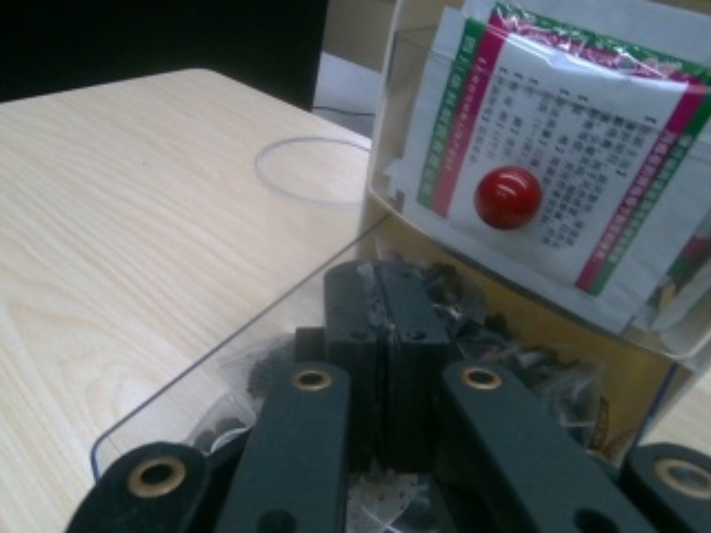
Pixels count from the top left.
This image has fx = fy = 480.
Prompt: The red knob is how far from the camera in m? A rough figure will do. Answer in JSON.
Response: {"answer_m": 0.13}

